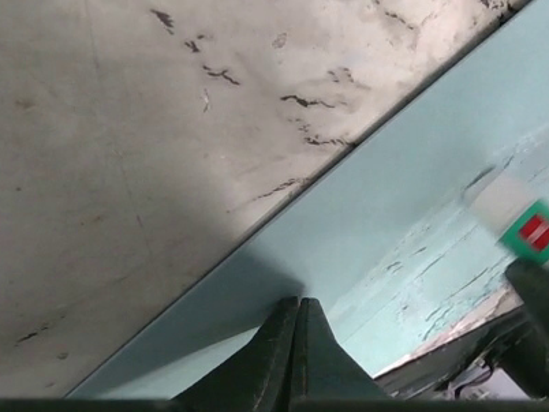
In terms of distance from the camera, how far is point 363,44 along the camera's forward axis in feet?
0.302

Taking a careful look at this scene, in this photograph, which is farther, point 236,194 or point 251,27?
point 236,194

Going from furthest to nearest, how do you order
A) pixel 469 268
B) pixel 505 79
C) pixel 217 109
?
pixel 469 268, pixel 505 79, pixel 217 109

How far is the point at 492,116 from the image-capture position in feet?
0.461

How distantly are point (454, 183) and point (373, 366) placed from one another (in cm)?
14.4

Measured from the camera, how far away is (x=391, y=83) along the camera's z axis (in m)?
0.105

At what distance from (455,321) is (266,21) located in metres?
0.286

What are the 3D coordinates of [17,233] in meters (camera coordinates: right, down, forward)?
(-0.036, 0.004, 0.078)

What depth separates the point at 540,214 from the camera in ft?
0.501

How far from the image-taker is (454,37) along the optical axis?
4.17 inches

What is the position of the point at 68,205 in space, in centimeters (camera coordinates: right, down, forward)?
(-2.9, 0.0, 8.0)

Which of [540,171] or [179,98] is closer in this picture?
[179,98]

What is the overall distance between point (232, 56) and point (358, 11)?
2.3 centimetres

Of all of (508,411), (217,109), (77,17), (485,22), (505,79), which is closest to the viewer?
(508,411)

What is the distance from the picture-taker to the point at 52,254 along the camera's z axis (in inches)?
3.32

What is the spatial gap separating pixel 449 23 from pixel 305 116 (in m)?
0.034

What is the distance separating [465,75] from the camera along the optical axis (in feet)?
0.385

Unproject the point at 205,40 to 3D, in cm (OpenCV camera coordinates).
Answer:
(-0.9, -2.2, 7.3)

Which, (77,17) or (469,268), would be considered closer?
(77,17)

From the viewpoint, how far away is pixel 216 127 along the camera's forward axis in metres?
0.086

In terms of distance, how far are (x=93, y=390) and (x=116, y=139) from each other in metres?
0.069

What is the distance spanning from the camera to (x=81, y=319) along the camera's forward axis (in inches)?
3.93
